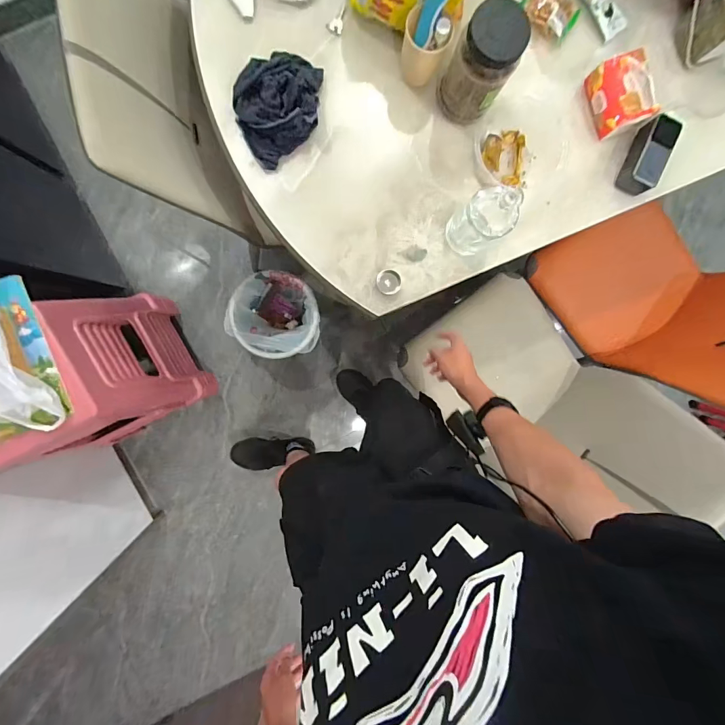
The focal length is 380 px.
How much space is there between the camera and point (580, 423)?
1.066 metres

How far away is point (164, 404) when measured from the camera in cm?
115.7

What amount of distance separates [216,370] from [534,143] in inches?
48.41

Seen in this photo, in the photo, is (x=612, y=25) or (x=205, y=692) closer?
(x=612, y=25)

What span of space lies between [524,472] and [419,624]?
8.20 inches

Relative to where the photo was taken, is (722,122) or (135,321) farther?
(135,321)

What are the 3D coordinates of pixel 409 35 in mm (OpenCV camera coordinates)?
(77, -538, 623)

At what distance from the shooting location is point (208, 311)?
1.428 meters

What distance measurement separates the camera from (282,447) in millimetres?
1311

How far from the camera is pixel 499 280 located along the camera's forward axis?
1057 mm

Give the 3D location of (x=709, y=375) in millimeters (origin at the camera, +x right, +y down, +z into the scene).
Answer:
(1047, 38, 1143)

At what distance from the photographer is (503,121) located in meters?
0.728

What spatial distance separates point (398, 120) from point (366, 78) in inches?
3.70

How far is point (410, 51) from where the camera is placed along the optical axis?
2.119 feet

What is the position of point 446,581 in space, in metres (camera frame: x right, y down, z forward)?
(0.063, 0.166, 0.287)

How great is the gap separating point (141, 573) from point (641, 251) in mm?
2072

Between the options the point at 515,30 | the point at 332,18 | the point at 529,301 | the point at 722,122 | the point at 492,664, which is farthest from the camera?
the point at 529,301

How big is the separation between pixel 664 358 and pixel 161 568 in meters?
1.990

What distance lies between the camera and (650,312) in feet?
3.819

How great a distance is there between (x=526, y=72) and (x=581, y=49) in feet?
0.345

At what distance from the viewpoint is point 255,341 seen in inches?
46.87

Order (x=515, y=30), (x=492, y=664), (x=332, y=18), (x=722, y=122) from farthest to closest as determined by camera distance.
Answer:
(x=722, y=122) > (x=332, y=18) > (x=515, y=30) > (x=492, y=664)

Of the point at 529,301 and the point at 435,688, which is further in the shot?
the point at 529,301
